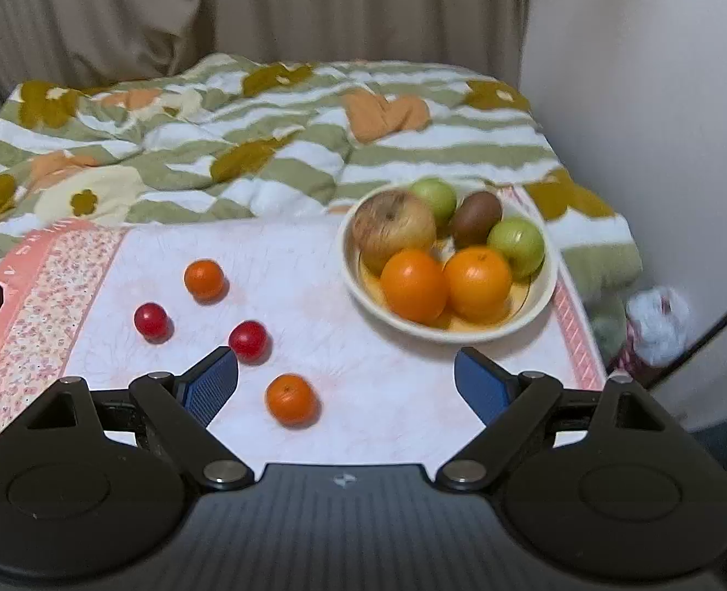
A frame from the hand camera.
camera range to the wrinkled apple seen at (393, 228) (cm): 32.9
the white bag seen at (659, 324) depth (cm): 63.9
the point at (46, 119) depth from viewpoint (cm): 82.6
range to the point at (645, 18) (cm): 54.7
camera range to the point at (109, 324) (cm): 33.8
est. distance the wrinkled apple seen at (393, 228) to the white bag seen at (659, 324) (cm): 64.2
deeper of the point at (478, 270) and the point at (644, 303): point at (644, 303)
